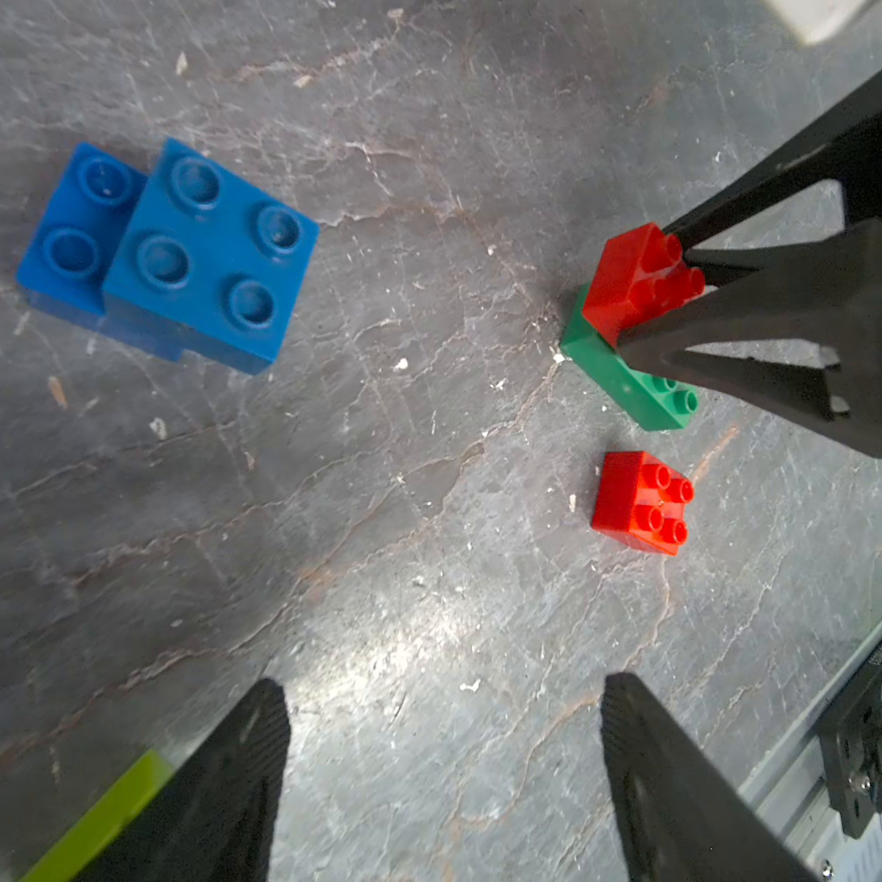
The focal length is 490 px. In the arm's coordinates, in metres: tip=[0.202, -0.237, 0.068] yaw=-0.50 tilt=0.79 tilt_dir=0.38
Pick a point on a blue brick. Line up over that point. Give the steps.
Blue brick: pixel (208, 270)
Spot straight below the gripper: (332, 637)
Error right in the picture ≈ -0.041 m
Error up in the picture ≈ 0.080 m
Picture right, in the arm's axes = (cos(yaw), sin(yaw)) = (cos(-0.50), sin(-0.50)) = (0.878, -0.479)
Picture up, in the arm's axes = (-sin(yaw), cos(yaw)) = (0.479, 0.878)
Move = error right * picture right + error up * picture up = -0.041 * (0.878, -0.479) + 0.080 * (0.479, 0.878) = (0.002, 0.090) m
New position = tip + move = (0.202, -0.237) + (0.002, 0.090) = (0.204, -0.147) m
Distance to move = sqrt(0.002^2 + 0.090^2) = 0.090 m
Already lined up (within 0.02 m)? 0.090 >= 0.02, so no
